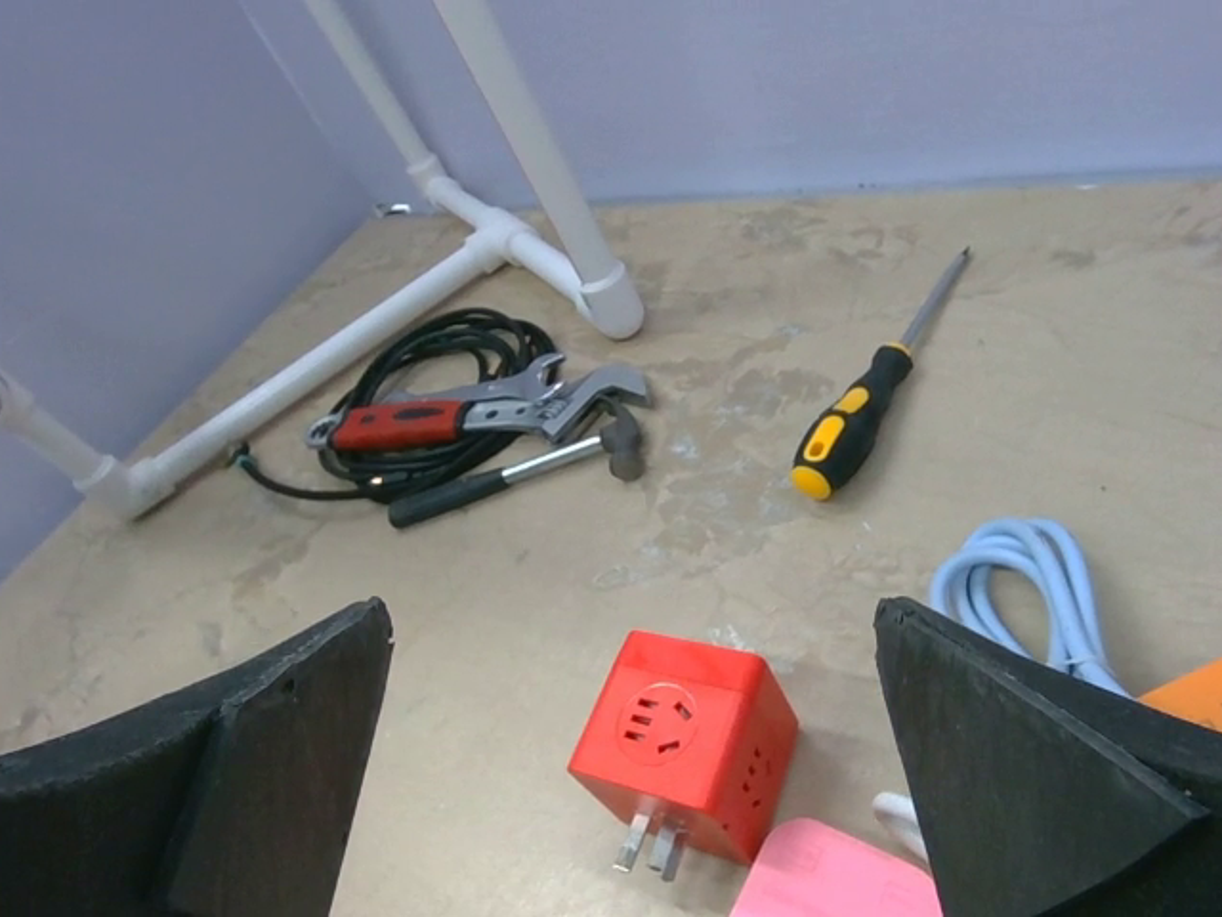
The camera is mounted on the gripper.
- Camera-frame coordinates of the red cube plug (x right, y down, z forward), in meters?
= [0.013, 0.095, 0.283]
